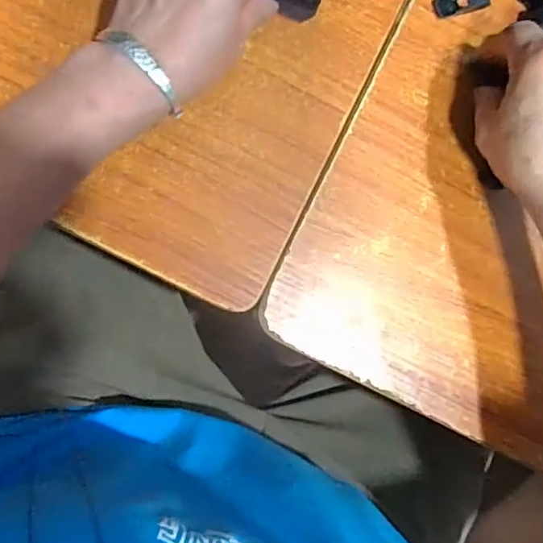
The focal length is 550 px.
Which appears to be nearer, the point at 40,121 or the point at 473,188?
the point at 40,121

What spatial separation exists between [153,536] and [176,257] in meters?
0.18

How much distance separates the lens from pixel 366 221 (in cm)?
38.3

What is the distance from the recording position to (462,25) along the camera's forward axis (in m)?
0.41

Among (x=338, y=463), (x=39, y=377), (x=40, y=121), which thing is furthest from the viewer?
(x=338, y=463)

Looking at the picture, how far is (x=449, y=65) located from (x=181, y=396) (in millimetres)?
325

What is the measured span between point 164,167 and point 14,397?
0.21 meters

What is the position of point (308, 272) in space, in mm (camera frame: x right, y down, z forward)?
(24, 0, 375)

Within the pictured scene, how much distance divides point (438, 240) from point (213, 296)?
162 mm

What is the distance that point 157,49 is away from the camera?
0.29 metres

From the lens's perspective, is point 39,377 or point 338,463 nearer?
point 39,377

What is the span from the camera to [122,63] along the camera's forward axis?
0.29 meters

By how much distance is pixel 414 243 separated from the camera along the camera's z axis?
38.9 cm

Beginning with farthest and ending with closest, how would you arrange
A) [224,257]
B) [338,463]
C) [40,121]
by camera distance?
[338,463]
[224,257]
[40,121]

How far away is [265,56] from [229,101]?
4.1cm

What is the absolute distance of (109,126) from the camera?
0.951ft

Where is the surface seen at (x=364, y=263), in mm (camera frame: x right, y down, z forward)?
(63, -6, 383)

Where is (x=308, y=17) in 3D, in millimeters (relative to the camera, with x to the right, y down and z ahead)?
(25, -178, 379)

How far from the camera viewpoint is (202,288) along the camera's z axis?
0.36 metres

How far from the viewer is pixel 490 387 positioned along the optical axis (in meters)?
0.39

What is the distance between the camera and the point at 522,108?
31.8 cm

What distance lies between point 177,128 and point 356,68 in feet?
0.44
